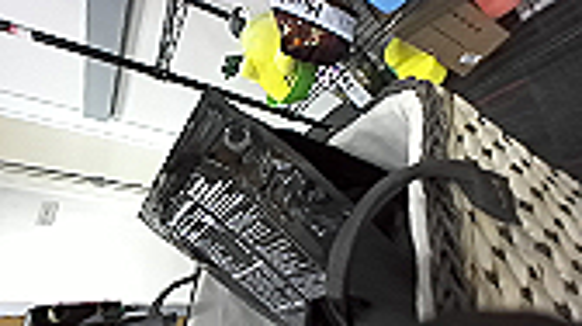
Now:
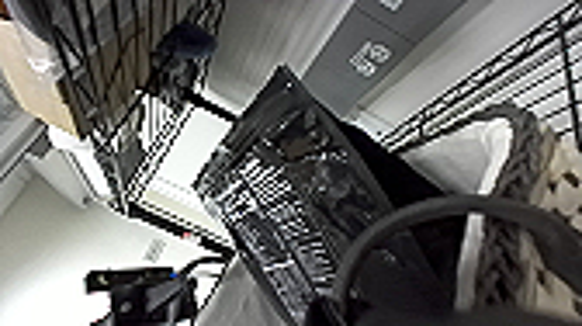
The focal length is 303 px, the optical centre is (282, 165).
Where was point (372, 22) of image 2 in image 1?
out of view
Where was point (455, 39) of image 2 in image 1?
out of view
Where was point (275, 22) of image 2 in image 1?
out of view
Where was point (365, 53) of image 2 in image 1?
out of view
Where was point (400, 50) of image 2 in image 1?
out of view
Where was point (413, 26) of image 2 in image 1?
out of view
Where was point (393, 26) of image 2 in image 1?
out of view
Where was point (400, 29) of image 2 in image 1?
out of view
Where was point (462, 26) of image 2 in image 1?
out of view
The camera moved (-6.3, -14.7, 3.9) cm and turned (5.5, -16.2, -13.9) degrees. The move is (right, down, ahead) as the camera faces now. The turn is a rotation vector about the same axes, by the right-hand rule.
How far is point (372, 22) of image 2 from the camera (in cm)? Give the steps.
In image 1: out of view, so can't triangulate
Depth by eye ≈ 47.0 cm
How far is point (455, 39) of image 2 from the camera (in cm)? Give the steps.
In image 1: out of view, so can't triangulate
Depth by eye ≈ 48.1 cm
